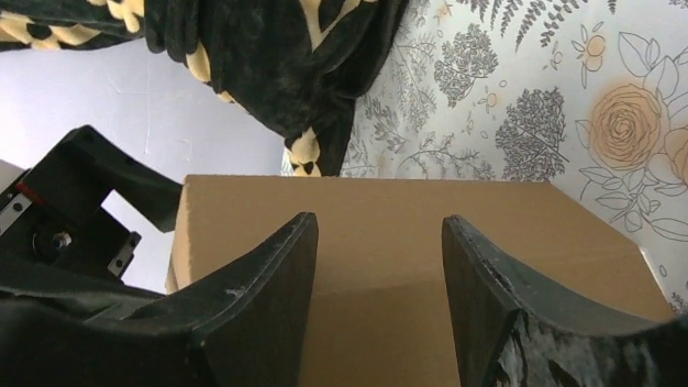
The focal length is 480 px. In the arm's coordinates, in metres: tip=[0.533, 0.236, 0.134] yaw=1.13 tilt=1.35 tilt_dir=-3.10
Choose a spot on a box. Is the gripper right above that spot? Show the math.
Box: at (378, 375)
Where the gripper would land: (645, 224)
Error right in the picture: about -0.001 m
Error up in the picture: about -0.046 m
Picture right, in the arm's axes = (cos(yaw), sin(yaw)) = (cos(1.13), sin(1.13)) = (0.427, 0.904)
Picture up, in the arm's axes = (-sin(yaw), cos(yaw)) = (-0.904, 0.427)
Move = error right * picture right + error up * picture up = -0.001 * (0.427, 0.904) + (-0.046) * (-0.904, 0.427) = (0.041, -0.021) m
Goal = tip + move = (0.533, 0.236) + (0.041, -0.021) = (0.574, 0.215) m
Length of the move = sqrt(0.041^2 + (-0.021)^2) = 0.046 m
Lined up (within 0.02 m)? 0.046 >= 0.02, so no
